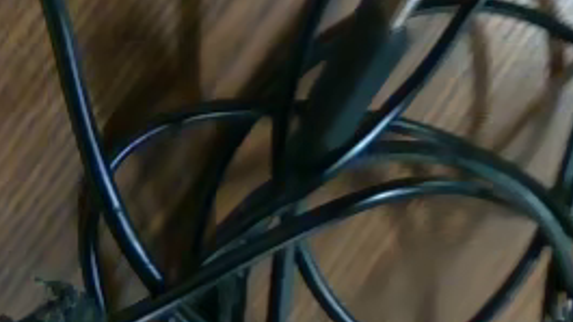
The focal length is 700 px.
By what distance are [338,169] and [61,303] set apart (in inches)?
2.27

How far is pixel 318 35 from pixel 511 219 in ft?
0.225

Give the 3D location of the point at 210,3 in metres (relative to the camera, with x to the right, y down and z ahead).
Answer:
(-0.014, -0.030, 0.134)

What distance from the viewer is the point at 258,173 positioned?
0.148 metres

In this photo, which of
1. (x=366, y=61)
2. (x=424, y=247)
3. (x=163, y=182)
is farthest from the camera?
(x=424, y=247)

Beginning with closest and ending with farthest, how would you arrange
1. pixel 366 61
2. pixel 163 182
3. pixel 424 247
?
pixel 366 61 → pixel 163 182 → pixel 424 247

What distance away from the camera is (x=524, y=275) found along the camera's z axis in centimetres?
16.9

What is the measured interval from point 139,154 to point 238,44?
0.094ft

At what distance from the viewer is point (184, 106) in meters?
0.137

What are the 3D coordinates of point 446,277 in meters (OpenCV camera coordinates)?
(0.038, 0.028, 0.168)

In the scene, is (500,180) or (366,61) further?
(500,180)

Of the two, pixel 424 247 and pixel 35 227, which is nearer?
pixel 35 227

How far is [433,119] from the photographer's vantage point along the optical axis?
155 mm

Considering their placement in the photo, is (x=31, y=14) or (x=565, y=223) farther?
(x=565, y=223)

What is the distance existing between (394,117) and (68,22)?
0.062 m

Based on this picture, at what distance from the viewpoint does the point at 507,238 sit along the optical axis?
0.170m

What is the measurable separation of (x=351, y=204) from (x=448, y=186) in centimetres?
2.3

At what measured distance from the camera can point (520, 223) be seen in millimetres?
170

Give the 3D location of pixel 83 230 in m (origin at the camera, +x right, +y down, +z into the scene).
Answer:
(-0.038, 0.013, 0.140)

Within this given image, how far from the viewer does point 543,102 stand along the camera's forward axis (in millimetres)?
161

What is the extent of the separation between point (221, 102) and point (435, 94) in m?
0.048

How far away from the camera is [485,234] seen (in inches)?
6.61

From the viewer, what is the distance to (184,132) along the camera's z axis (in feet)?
0.462
